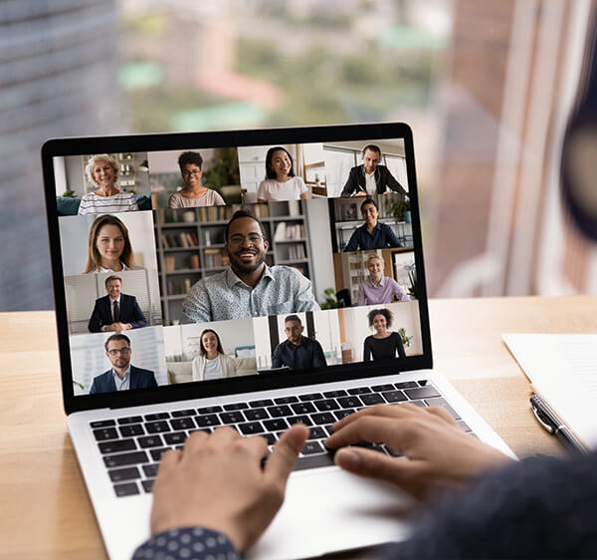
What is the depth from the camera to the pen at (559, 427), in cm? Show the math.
Opposite edges: (531, 396), (580, 450)
Physical span across the line of sight ≈ 7.6 cm
Span in pixels = √((580 - 531)² + (450 - 396)²) = 73 px
Focal length ≈ 640 px
Distance = focal length × physical span / span in pixels = 640 × 7.6 / 73 = 66.6 cm
